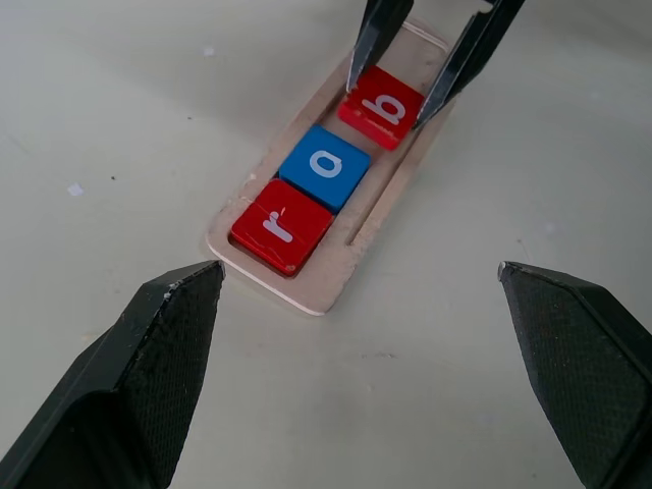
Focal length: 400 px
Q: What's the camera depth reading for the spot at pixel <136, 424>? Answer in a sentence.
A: Looking through the camera, the spot at pixel <136, 424> is about 60 millimetres away.
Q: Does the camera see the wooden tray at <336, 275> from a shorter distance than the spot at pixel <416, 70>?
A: yes
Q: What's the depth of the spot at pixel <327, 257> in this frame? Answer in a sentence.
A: From the lens, the spot at pixel <327, 257> is about 161 millimetres away.
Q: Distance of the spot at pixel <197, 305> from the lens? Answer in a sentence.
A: From where the picture was taken, the spot at pixel <197, 305> is about 83 millimetres away.
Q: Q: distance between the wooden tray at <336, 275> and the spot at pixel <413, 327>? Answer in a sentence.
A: The real-world distance between the wooden tray at <336, 275> and the spot at pixel <413, 327> is approximately 36 millimetres.
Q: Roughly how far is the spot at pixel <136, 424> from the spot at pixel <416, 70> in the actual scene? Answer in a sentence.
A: The 3D distance between the spot at pixel <136, 424> and the spot at pixel <416, 70> comes to 202 millimetres.
